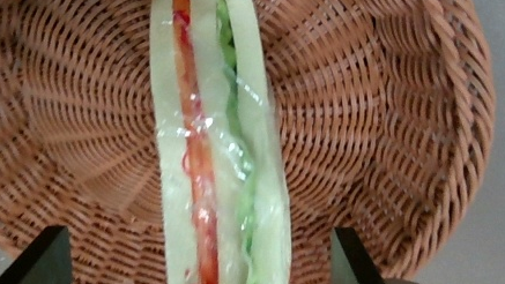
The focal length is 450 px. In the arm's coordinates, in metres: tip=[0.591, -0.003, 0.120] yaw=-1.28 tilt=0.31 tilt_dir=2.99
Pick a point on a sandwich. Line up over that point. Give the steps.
Sandwich: at (217, 155)
Going straight down, the gripper lands at: (209, 215)
Error right in the picture ≈ 0.000 m
Error up in the picture ≈ 0.016 m
Picture right, in the arm's axes = (cos(yaw), sin(yaw)) = (cos(-1.28), sin(-1.28)) = (0.287, -0.958)
Picture up, in the arm's axes = (-sin(yaw), cos(yaw)) = (0.958, 0.287)
Move = error right · picture right + error up · picture up = 0.000 · (0.287, -0.958) + 0.016 · (0.958, 0.287) = (0.015, 0.005) m
New position = tip + move = (0.591, -0.003) + (0.015, 0.005) = (0.606, 0.002) m
Length of the move = √(0.015² + 0.005²) = 0.016 m
Lined up to begin with (within 0.02 m)? 0.016 < 0.02, so yes
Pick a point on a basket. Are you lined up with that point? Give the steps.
Basket: at (14, 37)
Going straight down, the gripper lands at: (209, 215)
Error right in the picture ≈ -0.132 m
Error up in the picture ≈ 0.035 m
Picture right, in the arm's axes = (cos(yaw), sin(yaw)) = (cos(-1.28), sin(-1.28)) = (0.287, -0.958)
Picture up, in the arm's axes = (-sin(yaw), cos(yaw)) = (0.958, 0.287)
Move = error right · picture right + error up · picture up = -0.132 · (0.287, -0.958) + 0.035 · (0.958, 0.287) = (-0.004, 0.137) m
New position = tip + move = (0.591, -0.003) + (-0.004, 0.137) = (0.587, 0.134) m
Length of the move = √((-0.004)² + 0.137²) = 0.137 m
Lined up (within 0.02 m)? 0.137 ≥ 0.02, so no
